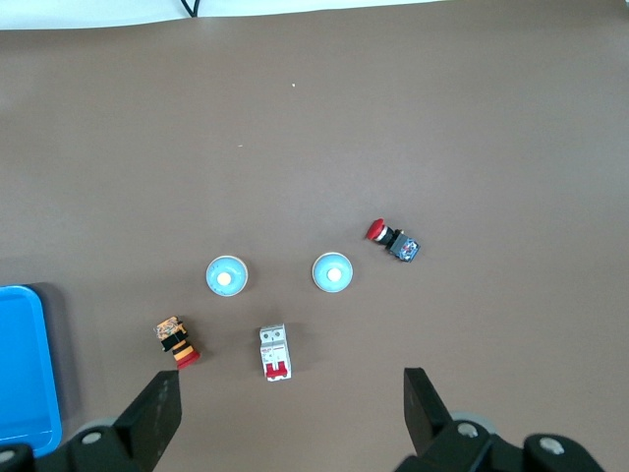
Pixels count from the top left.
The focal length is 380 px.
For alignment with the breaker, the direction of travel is left.
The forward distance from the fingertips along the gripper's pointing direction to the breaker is 14.6in.
